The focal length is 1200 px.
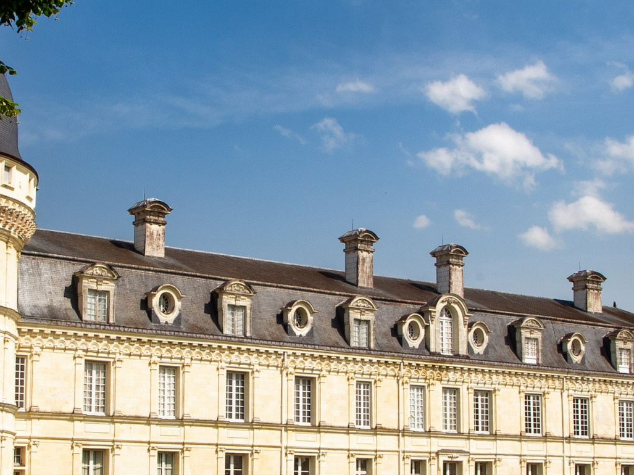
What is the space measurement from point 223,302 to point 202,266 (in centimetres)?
288

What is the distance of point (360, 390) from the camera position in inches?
1661

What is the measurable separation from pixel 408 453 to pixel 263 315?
25.1 feet

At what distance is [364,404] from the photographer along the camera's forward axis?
42200 millimetres

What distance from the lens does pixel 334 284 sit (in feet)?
146

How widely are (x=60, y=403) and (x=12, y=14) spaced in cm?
2447

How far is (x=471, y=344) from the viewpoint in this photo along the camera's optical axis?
151 feet

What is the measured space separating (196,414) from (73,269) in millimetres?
6040

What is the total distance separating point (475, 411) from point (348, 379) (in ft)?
21.2

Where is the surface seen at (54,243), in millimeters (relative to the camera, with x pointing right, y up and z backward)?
(-8307, -202, -37539)

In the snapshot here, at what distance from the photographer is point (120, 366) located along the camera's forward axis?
36.1 meters

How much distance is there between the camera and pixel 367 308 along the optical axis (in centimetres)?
4279

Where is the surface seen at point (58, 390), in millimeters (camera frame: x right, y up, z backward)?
(-7558, -4466, -34556)

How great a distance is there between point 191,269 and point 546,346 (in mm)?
16267

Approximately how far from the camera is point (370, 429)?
138ft

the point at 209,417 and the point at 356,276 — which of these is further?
the point at 356,276

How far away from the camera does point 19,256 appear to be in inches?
1330

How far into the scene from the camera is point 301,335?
40.8 metres

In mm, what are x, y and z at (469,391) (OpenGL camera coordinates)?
(5689, -5795, -45436)
